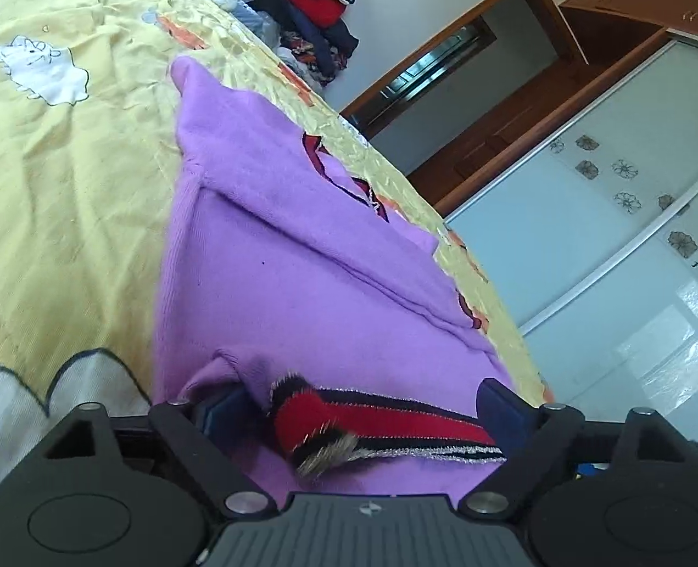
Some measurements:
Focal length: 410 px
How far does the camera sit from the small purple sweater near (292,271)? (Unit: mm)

Close to 246 millimeters.

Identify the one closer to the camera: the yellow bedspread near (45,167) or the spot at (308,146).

The yellow bedspread near (45,167) is closer to the camera.

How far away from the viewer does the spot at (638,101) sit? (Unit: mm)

Close to 1306 millimeters.

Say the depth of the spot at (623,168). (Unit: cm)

Somewhere near 123 centimeters.

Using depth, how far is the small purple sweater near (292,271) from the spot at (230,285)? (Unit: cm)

Just about 6 centimeters.

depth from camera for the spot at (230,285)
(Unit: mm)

It's roughly 191 millimeters from the lens.

